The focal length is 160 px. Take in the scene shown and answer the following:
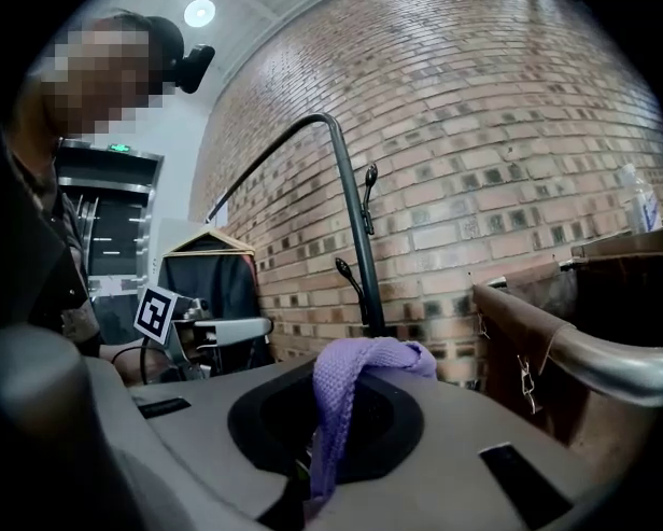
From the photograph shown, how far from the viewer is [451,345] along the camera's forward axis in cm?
34.6

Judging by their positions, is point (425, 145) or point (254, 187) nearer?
point (425, 145)

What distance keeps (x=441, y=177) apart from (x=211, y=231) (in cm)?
96.0

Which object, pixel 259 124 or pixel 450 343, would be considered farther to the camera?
pixel 259 124

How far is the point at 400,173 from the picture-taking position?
42.4 cm

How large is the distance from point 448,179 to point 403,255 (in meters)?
0.248

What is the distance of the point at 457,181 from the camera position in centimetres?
34.0

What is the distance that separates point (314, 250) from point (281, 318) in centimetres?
35.0

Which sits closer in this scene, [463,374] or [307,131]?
[463,374]

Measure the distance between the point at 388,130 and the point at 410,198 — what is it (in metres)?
0.263

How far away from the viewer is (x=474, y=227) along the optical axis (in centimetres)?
32.4

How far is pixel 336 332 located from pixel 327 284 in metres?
0.169

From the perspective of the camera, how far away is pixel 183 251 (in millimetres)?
616

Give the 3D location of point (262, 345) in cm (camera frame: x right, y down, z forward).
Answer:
(-33.2, 37.8, 69.7)

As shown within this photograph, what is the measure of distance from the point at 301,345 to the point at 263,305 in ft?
0.957

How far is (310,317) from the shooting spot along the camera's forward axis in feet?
1.979

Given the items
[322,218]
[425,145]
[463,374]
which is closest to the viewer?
[463,374]

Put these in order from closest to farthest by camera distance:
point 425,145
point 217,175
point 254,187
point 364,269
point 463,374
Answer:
point 364,269, point 463,374, point 425,145, point 254,187, point 217,175

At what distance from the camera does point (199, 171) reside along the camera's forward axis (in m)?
1.719

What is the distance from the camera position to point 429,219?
0.385 metres

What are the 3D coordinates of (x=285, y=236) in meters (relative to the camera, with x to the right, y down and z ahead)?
(-0.195, -0.124, 0.679)

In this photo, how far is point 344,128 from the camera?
0.524 metres

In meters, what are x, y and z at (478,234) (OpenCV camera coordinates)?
(0.363, -0.079, 0.319)
